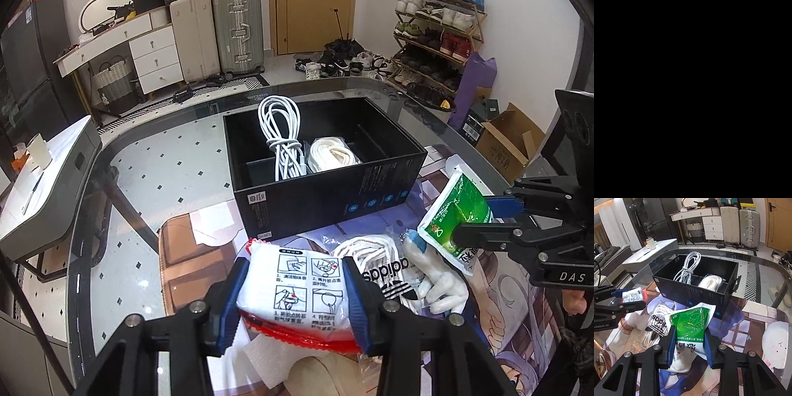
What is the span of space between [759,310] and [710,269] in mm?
166

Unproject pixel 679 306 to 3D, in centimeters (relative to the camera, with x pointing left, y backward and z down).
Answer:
(3.2, -24.2, 2.3)

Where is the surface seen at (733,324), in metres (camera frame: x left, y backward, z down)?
(-0.083, -0.187, 0.055)

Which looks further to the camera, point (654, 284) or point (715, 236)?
point (715, 236)

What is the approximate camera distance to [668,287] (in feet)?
0.716

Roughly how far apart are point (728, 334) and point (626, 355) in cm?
17.4

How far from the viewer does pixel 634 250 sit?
273.6 centimetres

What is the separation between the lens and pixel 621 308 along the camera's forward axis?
126 mm

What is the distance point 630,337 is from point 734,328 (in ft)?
0.802

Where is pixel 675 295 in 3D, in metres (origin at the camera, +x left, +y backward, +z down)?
(0.040, -0.227, -0.004)

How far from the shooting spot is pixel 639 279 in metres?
0.433

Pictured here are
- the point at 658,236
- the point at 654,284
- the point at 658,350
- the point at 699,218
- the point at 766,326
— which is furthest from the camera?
the point at 658,236

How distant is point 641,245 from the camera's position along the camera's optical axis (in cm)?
248.9

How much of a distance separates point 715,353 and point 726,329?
12.6cm

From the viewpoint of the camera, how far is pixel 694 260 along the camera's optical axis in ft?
0.849

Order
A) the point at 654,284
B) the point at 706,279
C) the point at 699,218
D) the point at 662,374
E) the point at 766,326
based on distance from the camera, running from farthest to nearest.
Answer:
the point at 699,218 > the point at 654,284 > the point at 706,279 > the point at 766,326 > the point at 662,374

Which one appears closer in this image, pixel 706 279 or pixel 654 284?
pixel 706 279

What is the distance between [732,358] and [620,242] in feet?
12.853

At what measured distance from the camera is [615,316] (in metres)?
0.106

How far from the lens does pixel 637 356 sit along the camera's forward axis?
0.062 m

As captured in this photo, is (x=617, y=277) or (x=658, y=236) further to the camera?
(x=658, y=236)

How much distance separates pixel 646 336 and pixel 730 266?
0.243m

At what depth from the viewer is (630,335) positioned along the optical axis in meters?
0.203
